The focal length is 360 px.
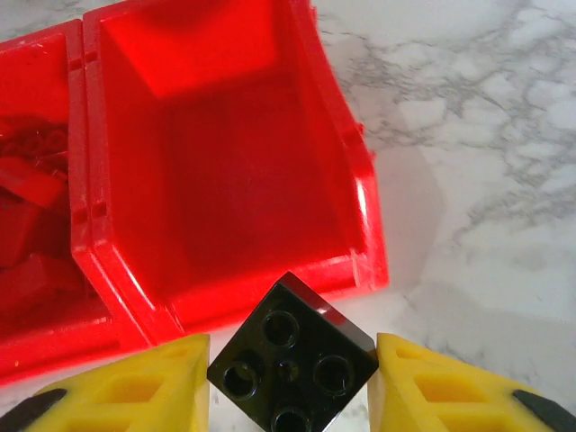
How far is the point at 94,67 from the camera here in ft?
0.589

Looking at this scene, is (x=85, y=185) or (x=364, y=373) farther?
(x=85, y=185)

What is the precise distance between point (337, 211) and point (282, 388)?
141 millimetres

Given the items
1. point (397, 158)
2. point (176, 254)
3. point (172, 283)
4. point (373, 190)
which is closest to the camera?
point (373, 190)

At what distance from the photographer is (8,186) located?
20.4 cm

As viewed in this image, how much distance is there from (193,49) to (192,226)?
111 mm

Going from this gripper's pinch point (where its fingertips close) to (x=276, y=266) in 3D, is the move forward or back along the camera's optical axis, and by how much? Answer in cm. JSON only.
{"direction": "forward", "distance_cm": 7.4}

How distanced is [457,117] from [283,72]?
0.401 ft

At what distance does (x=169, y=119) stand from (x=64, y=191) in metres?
0.084

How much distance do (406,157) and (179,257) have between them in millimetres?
153

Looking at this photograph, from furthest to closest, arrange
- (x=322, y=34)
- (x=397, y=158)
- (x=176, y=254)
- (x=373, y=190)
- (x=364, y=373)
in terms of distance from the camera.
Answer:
1. (x=322, y=34)
2. (x=397, y=158)
3. (x=176, y=254)
4. (x=373, y=190)
5. (x=364, y=373)

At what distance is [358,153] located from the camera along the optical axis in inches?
5.70

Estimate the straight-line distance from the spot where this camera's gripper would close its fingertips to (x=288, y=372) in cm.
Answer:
0.7

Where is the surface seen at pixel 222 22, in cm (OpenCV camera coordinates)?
(-3.9, -11.6, 20.9)

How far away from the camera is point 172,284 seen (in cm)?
17.6

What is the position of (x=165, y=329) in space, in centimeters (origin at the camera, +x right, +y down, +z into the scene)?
(-6.0, 5.4, 17.2)

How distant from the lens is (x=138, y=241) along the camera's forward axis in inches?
6.47

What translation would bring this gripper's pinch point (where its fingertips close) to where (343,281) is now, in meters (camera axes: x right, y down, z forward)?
(0.026, -0.006, 0.079)

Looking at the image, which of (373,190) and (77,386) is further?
(373,190)

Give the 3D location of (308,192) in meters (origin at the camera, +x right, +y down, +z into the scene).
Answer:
(0.013, -0.017, 0.224)

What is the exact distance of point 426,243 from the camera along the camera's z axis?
207mm

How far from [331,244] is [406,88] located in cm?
12.3

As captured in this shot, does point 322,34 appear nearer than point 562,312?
No

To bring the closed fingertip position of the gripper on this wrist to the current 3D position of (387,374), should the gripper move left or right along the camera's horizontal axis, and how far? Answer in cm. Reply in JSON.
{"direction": "right", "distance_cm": 1.9}

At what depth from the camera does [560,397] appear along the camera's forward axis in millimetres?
173

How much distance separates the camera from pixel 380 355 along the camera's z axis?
8.0 centimetres

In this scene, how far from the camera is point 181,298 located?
0.551 feet
